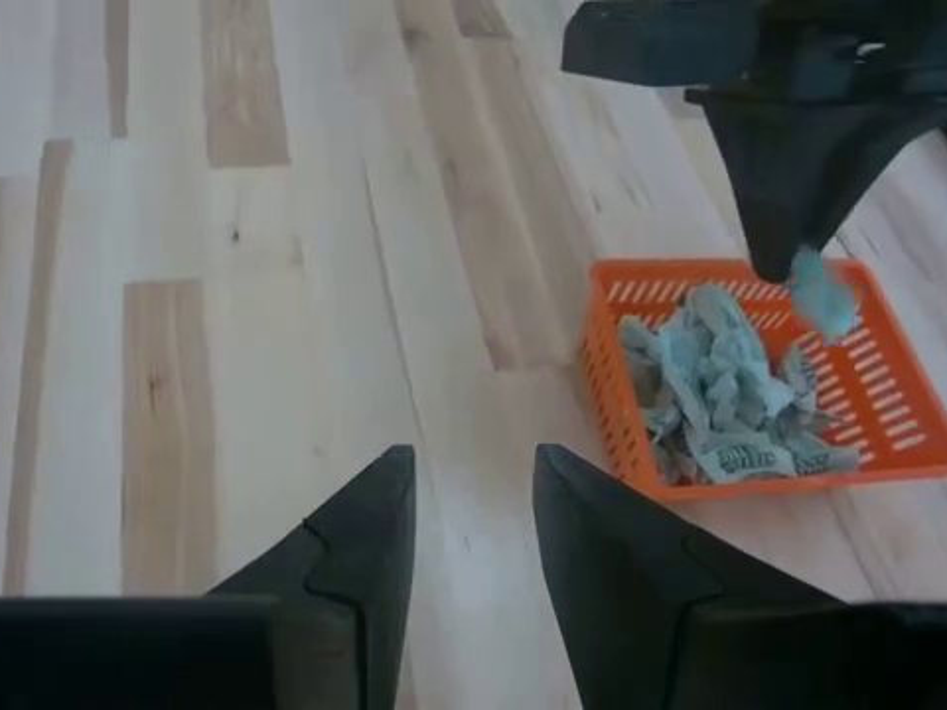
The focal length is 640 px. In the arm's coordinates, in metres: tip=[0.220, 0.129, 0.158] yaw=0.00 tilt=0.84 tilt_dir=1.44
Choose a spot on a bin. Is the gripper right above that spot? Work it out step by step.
Bin: at (906, 403)
Where the gripper would land: (377, 597)
Offset right in the image: about 0.243 m
Offset up in the image: about 0.085 m
Image right, in the arm's axes = (cos(yaw), sin(yaw)) = (cos(0.00), sin(0.00)) = (1.000, 0.000)
Image up, in the arm's axes = (-sin(yaw), cos(yaw)) = (0.000, 1.000)
Move = offset right * image right + offset up * image up = 0.243 * (1.000, 0.000) + 0.085 * (0.000, 1.000) = (0.243, 0.085) m
Goal = tip + move = (0.220, 0.129) + (0.243, 0.085) = (0.463, 0.214) m
Distance to move = sqrt(0.243^2 + 0.085^2) = 0.257 m
Lined up (within 0.02 m)? 0.257 >= 0.02, so no
